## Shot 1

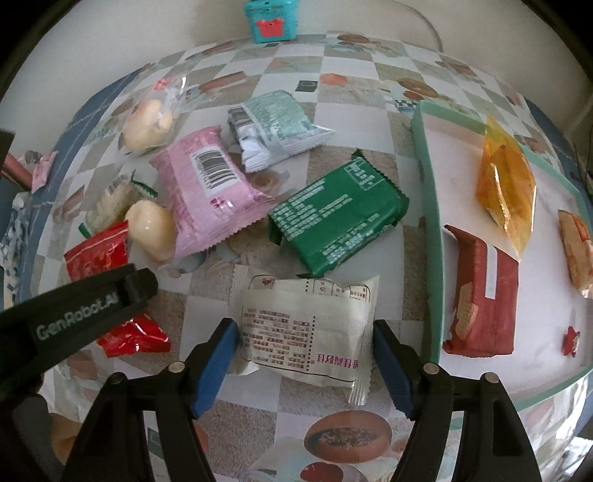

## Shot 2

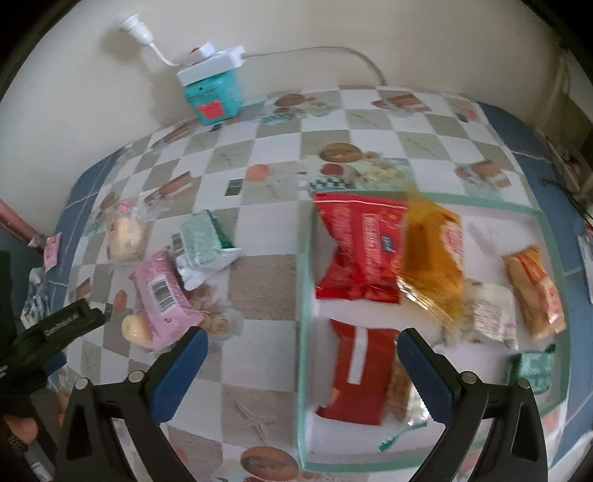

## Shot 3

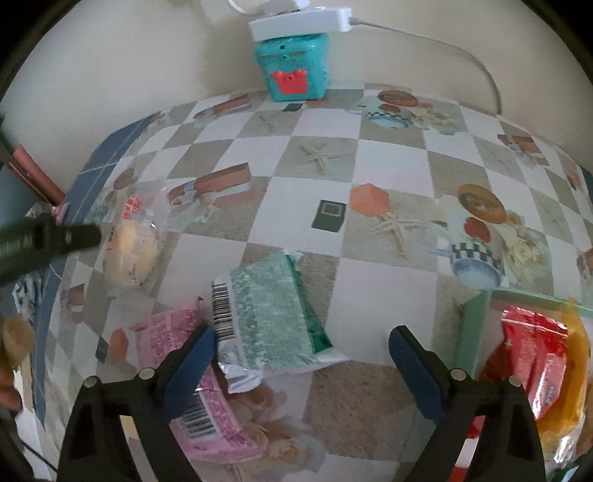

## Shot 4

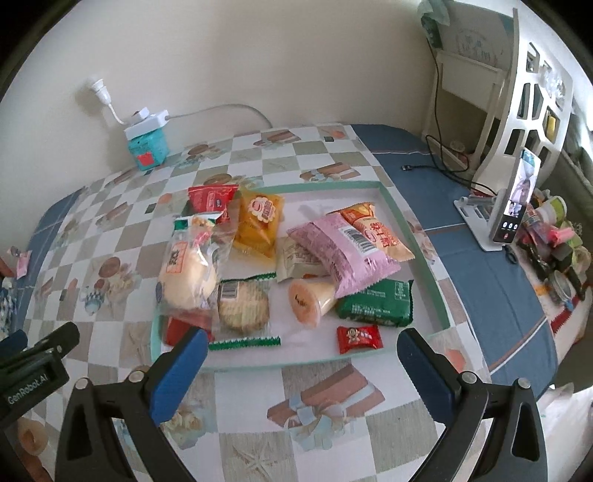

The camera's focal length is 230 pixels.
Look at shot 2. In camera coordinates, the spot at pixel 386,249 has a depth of 15.7 centimeters.
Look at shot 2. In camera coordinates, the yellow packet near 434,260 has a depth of 14.7 centimeters.
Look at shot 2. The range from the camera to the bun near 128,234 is 22.5 centimeters.
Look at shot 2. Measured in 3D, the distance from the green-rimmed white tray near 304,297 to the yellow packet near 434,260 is 10.1 centimeters.
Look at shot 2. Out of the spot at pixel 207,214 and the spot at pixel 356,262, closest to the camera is the spot at pixel 356,262.
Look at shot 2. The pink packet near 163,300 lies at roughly 17.9 centimeters from the camera.
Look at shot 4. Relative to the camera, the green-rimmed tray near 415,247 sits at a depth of 25.0 centimeters.
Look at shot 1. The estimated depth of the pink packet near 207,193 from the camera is 11.4 centimeters.
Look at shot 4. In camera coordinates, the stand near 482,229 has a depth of 29.9 centimeters.
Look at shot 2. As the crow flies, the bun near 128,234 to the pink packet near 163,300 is 12.4 centimeters.
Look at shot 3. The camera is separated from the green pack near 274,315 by 11.1 centimeters.
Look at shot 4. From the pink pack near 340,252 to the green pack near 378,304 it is 6.3 centimeters.
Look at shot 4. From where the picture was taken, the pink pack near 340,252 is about 19.4 centimeters away.
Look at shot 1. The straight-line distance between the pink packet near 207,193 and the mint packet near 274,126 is 6.7 centimeters.
